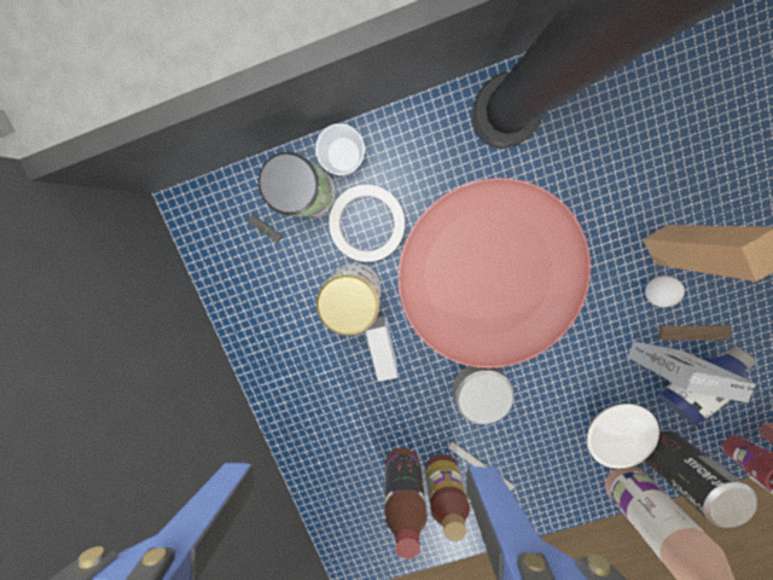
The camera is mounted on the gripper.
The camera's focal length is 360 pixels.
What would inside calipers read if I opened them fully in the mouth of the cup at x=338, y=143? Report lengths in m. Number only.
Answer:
0.06
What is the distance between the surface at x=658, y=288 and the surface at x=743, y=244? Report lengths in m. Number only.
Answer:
0.13
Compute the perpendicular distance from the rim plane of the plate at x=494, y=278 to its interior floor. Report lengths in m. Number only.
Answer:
0.03
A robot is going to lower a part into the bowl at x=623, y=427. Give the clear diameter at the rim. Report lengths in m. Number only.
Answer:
0.10
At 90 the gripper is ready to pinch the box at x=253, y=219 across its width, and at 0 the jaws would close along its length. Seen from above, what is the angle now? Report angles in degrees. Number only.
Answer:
37
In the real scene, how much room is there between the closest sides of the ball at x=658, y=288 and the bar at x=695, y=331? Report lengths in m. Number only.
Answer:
0.04
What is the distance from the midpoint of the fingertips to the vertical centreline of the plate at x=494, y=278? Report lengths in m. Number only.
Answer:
0.16
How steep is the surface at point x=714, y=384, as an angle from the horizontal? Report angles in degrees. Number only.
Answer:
0
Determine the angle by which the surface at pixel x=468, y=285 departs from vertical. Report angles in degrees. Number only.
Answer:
90
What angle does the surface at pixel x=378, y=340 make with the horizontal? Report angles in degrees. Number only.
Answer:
0
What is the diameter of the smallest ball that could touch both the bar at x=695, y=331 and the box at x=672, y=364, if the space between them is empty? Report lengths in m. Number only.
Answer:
0.01
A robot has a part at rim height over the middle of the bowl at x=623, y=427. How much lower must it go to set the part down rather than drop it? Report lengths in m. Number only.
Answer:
0.02
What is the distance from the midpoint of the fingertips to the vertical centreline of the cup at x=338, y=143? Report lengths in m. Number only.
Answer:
0.18
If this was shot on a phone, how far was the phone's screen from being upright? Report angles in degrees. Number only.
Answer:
79
